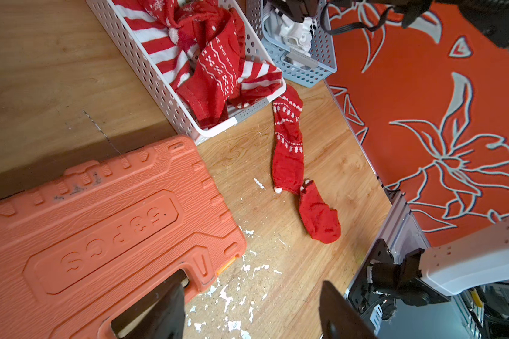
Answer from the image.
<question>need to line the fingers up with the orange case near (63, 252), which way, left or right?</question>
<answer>Left, judging by the image.</answer>
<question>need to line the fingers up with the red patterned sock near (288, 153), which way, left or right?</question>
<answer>Right, judging by the image.</answer>
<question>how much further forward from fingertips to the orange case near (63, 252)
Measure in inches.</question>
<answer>3.4 inches in the pointing direction.</answer>
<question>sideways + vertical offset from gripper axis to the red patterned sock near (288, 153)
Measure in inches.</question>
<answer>Shift 3.3 inches right and 2.9 inches down.</answer>
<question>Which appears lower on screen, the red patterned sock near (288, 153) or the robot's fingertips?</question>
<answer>In the photo, the robot's fingertips appear lower than the red patterned sock near (288, 153).</answer>
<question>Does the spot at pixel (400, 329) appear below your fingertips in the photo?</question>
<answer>Yes.</answer>
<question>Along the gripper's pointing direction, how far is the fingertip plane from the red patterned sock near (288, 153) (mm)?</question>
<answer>Approximately 359 millimeters.</answer>
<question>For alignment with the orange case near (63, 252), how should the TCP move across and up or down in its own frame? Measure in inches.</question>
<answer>It's 7.2 inches left and 2.6 inches down.</answer>
